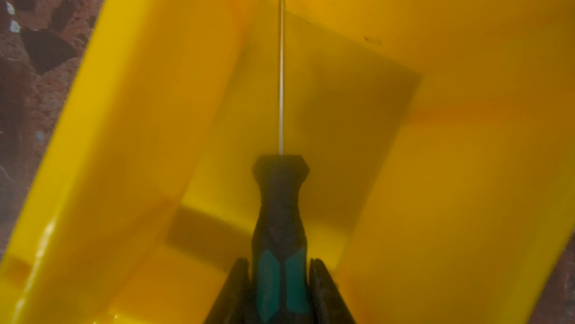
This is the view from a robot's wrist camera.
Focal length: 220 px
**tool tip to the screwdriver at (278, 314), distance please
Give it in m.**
Roughly 0.024 metres

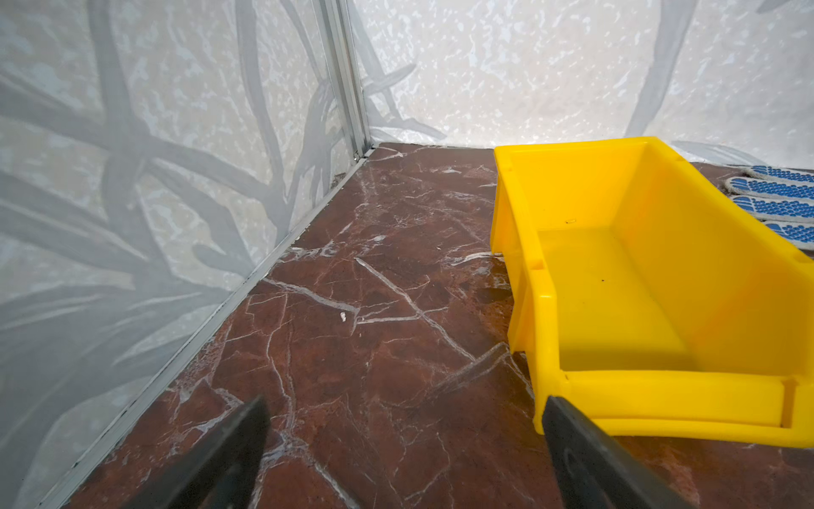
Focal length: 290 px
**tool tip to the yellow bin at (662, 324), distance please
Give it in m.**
Roughly 0.208 metres

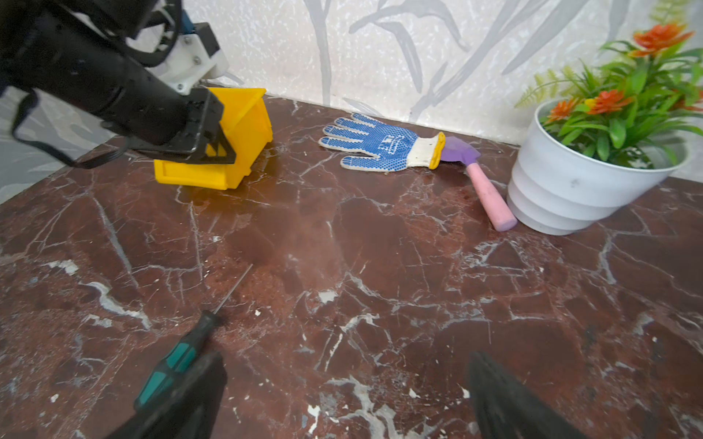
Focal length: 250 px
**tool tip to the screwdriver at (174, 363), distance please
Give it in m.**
Roughly 0.212 metres

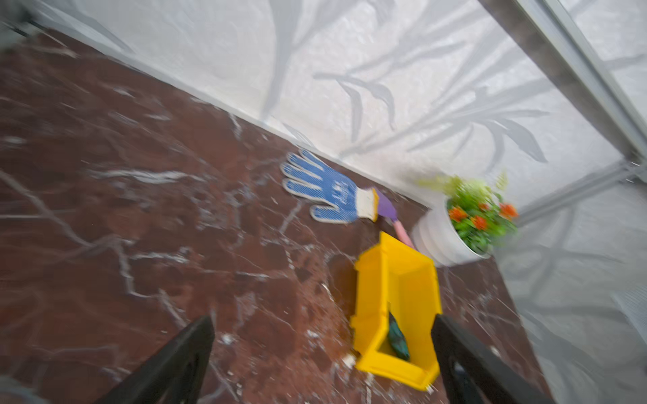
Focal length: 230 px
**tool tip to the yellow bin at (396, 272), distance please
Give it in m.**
Roughly 0.371 metres

